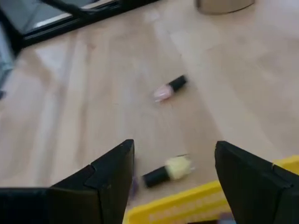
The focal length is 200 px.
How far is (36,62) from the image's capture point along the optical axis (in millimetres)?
529

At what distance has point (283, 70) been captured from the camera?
28.5 centimetres

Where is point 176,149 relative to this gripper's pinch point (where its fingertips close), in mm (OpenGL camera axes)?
(21, -28, -141)

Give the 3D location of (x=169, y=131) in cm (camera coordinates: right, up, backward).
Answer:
(2.7, -2.6, -27.1)

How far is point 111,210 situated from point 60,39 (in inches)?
24.63

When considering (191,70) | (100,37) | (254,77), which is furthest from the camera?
(100,37)

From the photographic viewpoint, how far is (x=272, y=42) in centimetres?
33.1

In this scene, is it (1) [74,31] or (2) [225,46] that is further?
(1) [74,31]

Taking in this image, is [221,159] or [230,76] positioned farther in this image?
[230,76]

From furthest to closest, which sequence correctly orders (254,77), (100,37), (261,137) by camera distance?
(100,37) → (254,77) → (261,137)

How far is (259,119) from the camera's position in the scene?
0.24 meters

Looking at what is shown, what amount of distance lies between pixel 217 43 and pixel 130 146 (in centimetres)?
33.6

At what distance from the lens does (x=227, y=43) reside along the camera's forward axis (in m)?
0.36

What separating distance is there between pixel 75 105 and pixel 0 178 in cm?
15.4

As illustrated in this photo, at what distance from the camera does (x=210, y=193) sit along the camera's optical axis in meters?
0.16

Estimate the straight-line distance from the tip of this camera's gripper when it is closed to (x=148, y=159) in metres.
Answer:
0.15

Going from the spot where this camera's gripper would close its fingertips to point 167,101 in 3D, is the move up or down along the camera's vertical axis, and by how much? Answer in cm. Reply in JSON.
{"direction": "up", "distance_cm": 3.5}

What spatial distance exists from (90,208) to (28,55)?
0.64 metres

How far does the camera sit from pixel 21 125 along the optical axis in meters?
0.37

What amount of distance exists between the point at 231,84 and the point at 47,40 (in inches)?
22.14

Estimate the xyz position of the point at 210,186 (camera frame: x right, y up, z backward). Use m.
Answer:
(0.048, -0.059, -0.156)

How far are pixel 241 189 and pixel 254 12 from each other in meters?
0.44

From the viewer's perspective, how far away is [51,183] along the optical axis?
0.875 ft

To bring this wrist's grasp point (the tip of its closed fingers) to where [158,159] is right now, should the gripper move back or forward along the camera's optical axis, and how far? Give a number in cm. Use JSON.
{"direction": "forward", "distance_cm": 13.9}

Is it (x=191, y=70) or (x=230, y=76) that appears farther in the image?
(x=191, y=70)

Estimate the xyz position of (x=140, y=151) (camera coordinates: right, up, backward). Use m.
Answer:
(-0.012, -0.051, -0.262)

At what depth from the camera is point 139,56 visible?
1.356 feet
